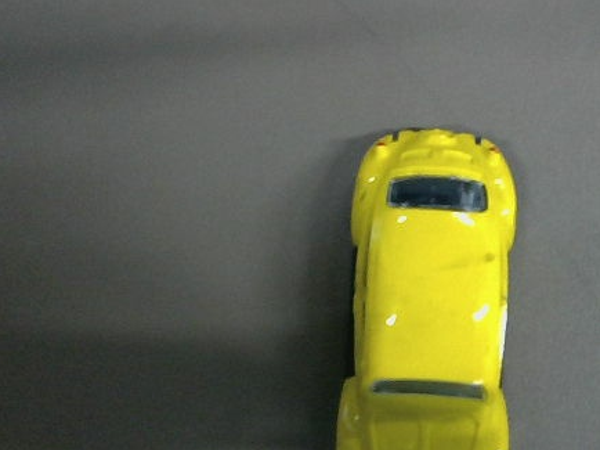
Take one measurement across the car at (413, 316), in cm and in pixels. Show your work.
True span ≈ 3.9 cm
Edges: (352, 314), (504, 319)
Apparent span = √((504 - 352)² + (319 - 314)²) = 152 px
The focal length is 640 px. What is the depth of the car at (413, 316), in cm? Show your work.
Distance = focal length × true span / apparent span = 640 × 3.9 / 152 = 16.4 cm
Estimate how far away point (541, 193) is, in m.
0.195
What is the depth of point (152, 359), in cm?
19.7
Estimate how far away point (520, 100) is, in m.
0.198
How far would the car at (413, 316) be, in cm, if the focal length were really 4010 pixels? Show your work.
Distance = focal length × true span / apparent span = 4010 × 3.9 / 152 = 102.9 cm
